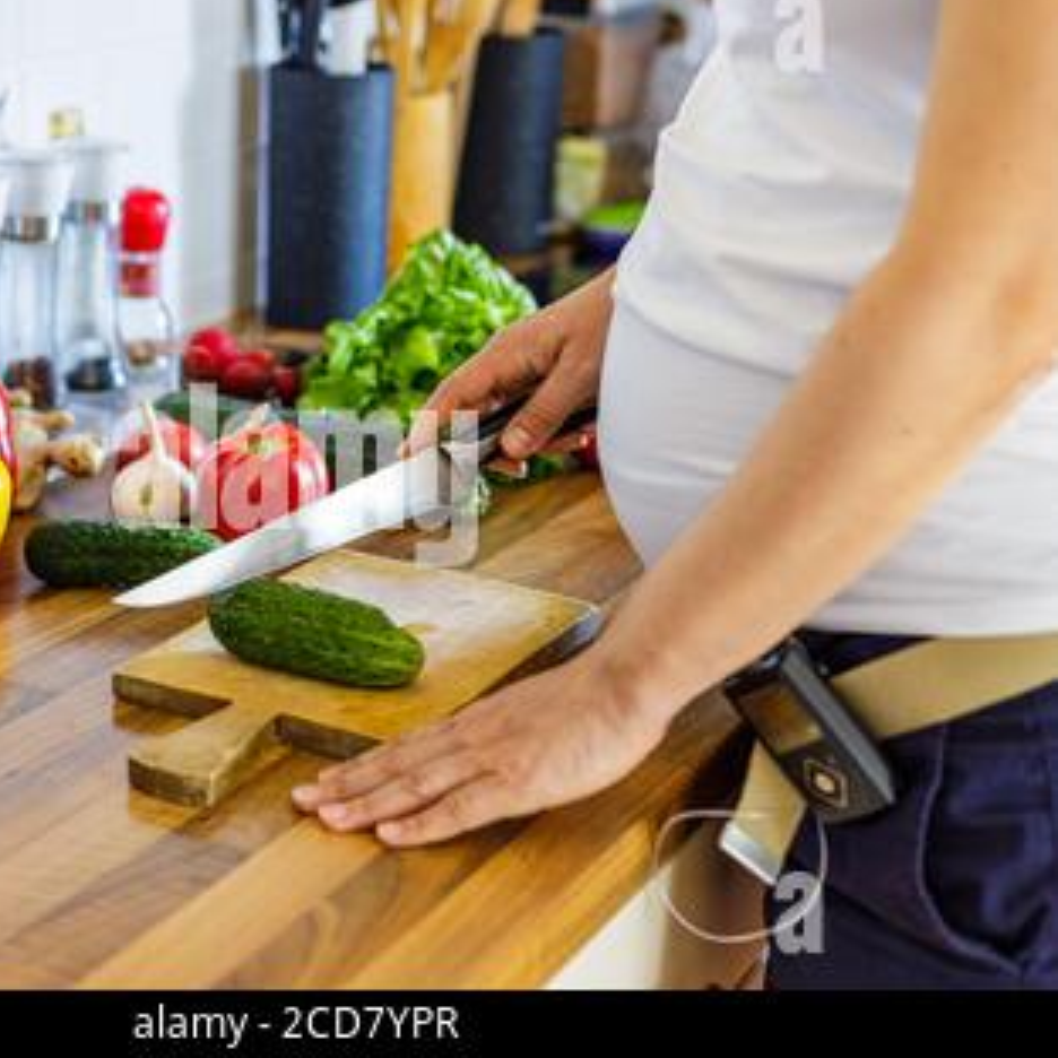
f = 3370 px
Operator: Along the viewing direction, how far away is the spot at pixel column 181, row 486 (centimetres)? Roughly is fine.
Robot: Maybe 208 cm.
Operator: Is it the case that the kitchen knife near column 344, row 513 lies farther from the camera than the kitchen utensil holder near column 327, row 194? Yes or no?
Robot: no
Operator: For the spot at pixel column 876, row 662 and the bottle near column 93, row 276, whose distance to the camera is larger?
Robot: The bottle near column 93, row 276 is further away.
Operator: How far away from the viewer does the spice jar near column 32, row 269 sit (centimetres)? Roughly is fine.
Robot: Looks like 240 cm.
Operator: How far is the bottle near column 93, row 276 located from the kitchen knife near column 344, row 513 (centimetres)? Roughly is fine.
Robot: Looks like 62 cm.
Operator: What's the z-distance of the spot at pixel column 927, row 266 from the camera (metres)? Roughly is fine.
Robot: About 1.55 m.
